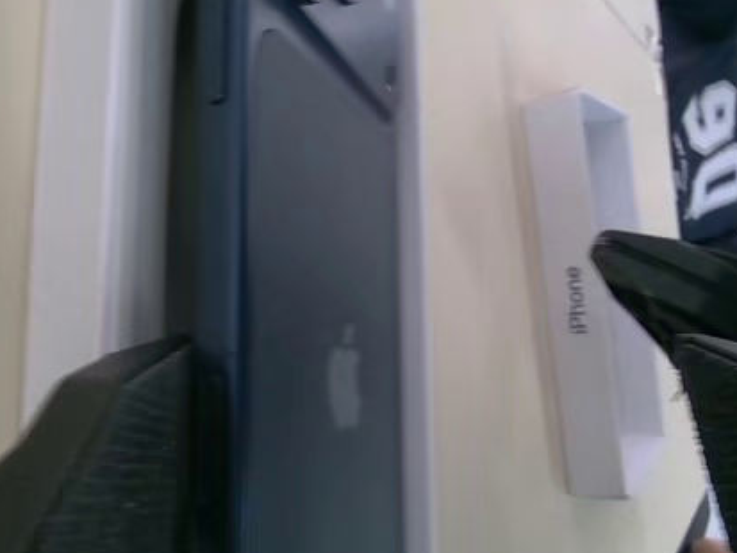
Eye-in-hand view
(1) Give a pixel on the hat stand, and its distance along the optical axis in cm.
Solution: not visible
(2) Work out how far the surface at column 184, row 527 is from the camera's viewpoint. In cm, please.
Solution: 9.1
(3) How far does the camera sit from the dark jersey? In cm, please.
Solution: 102.8
